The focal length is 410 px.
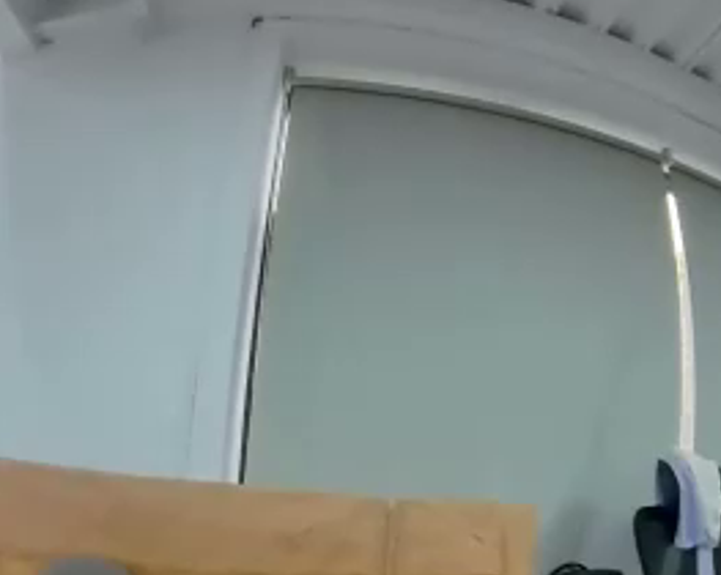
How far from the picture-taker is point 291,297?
1.36 metres

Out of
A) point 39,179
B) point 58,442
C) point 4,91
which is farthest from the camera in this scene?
point 4,91

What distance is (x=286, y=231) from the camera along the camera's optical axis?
145.7cm

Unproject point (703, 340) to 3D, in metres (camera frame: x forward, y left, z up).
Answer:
(1.549, -1.484, -0.135)

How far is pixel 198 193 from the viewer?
4.221 ft

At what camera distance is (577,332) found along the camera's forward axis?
1457mm

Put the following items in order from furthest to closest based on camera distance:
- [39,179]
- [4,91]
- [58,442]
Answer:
[4,91] → [39,179] → [58,442]

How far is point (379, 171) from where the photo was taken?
1602 millimetres

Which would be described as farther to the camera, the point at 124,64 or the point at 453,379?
the point at 124,64

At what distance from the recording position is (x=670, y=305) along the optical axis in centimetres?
158.4

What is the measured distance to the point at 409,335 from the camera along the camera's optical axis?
4.467 feet

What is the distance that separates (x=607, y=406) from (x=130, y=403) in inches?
62.48

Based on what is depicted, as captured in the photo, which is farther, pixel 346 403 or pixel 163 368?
pixel 346 403

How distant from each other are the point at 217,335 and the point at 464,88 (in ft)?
4.70

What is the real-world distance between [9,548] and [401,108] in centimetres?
203.2

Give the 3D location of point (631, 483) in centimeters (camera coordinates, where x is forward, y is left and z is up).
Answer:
(127.2, -102.5, -65.4)

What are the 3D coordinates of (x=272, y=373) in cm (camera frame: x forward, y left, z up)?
(125.6, 27.4, -26.2)

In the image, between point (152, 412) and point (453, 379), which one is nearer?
point (152, 412)

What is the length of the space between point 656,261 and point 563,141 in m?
0.65

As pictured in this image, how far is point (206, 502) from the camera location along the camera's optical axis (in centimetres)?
86.1

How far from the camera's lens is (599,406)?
53.61 inches

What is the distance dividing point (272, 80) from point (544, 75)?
1.09 meters

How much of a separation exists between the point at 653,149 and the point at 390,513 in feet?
6.65
